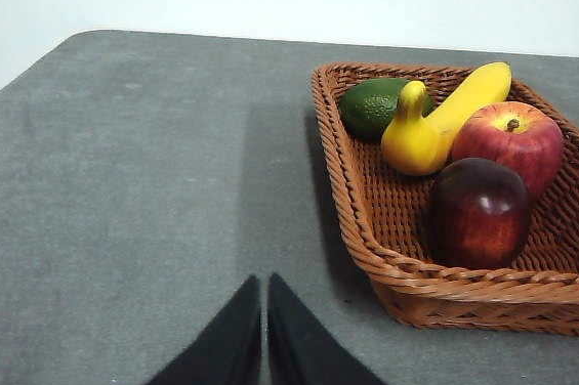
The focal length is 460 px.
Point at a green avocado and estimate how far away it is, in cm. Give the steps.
Position in the image: (372, 104)
Edges: (352, 135), (381, 78)
Apparent size = √((381 − 352)² + (135 − 78)²) = 64 px
Real size ≈ 5.6 cm
Depth = focal length × real size / apparent size = 460 × 5.6 / 64 = 40.2 cm
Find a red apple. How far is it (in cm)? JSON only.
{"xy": [512, 140], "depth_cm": 30.8}
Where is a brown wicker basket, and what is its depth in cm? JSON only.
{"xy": [411, 284], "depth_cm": 21.4}
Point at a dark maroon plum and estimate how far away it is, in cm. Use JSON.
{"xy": [480, 212], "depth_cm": 26.0}
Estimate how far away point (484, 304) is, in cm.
23.5
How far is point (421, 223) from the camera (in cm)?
33.1
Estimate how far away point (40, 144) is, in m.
0.41
